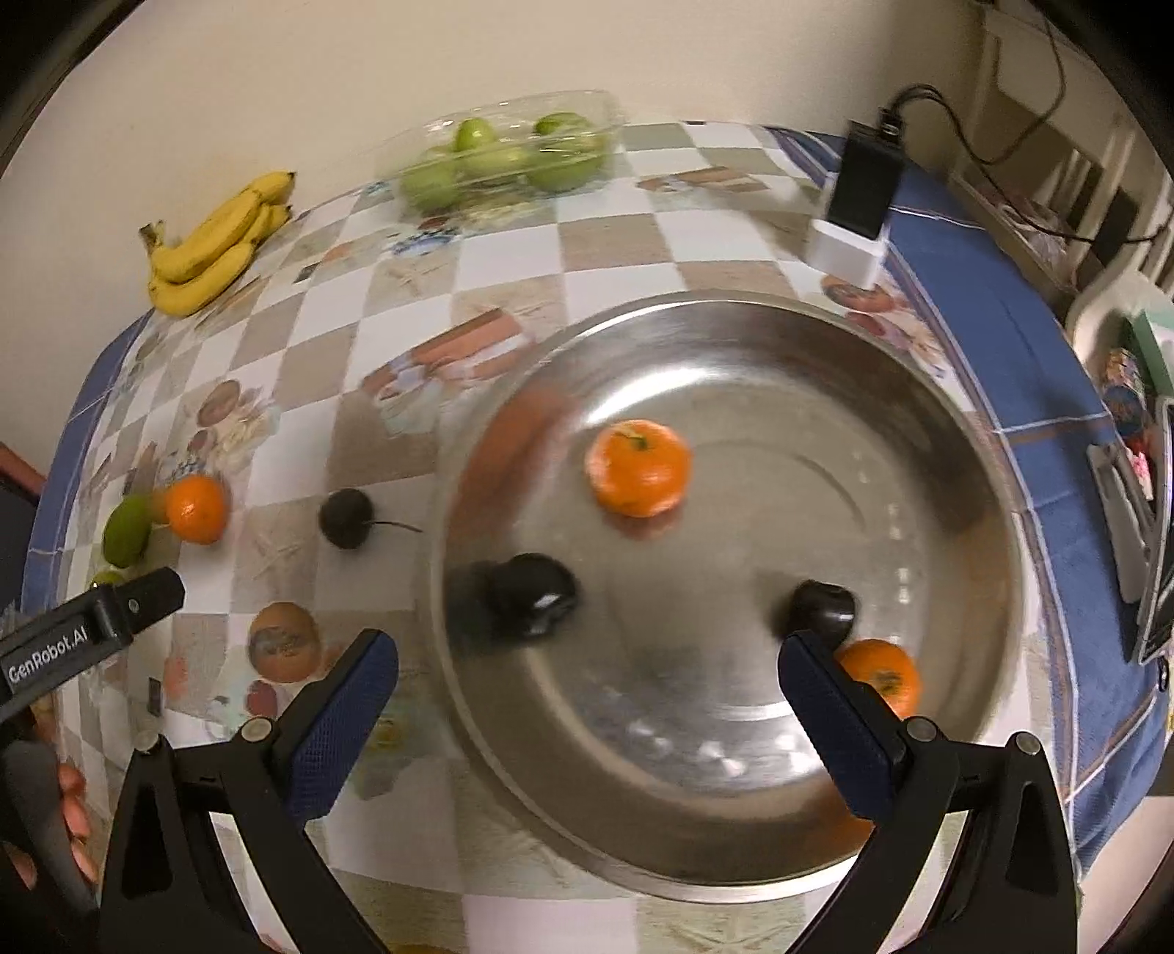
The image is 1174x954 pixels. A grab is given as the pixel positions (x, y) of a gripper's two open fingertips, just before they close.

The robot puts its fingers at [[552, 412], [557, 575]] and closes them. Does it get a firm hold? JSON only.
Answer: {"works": false, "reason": "misses"}

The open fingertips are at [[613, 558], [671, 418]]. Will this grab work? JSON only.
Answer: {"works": true}

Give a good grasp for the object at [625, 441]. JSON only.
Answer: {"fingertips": [[566, 481], [714, 481]]}

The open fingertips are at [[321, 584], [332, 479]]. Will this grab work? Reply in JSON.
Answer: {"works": false, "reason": "slips"}

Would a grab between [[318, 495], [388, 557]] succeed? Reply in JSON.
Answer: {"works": true}

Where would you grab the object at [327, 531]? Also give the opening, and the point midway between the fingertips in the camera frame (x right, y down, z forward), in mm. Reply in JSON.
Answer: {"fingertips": [[326, 567], [379, 477]], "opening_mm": 49, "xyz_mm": [-107, 8, 187]}

